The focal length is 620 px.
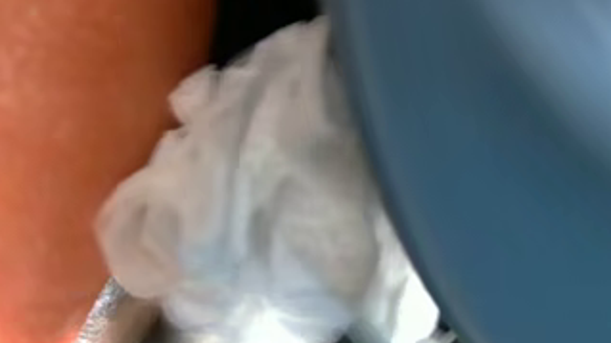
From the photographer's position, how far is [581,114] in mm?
110

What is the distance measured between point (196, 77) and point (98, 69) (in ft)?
0.035

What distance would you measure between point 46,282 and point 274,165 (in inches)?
1.21

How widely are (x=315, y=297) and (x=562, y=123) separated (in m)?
0.057

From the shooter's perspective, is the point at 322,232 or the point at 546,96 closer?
the point at 322,232

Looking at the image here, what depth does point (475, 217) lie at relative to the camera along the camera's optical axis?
7.7 centimetres

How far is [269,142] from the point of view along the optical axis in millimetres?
70

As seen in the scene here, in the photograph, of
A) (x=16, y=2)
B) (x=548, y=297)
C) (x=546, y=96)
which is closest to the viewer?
(x=16, y=2)

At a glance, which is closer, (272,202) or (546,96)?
(272,202)

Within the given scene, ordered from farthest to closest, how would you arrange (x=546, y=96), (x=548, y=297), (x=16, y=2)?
(x=546, y=96)
(x=548, y=297)
(x=16, y=2)

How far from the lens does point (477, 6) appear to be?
0.093 metres

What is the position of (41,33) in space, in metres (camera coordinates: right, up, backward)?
(-0.026, 0.014, -0.059)

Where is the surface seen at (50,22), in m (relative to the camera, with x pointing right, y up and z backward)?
(-0.025, 0.015, -0.059)

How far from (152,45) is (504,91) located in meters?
0.060

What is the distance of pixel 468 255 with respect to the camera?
2.75 inches

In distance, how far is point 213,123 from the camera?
68 millimetres

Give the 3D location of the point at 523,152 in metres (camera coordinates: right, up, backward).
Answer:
(0.034, 0.003, -0.101)

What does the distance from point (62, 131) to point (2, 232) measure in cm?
1.5

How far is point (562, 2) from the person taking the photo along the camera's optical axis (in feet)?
0.330

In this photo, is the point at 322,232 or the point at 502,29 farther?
the point at 502,29

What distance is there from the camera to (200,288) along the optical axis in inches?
2.86

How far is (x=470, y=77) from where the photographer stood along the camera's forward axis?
0.304ft
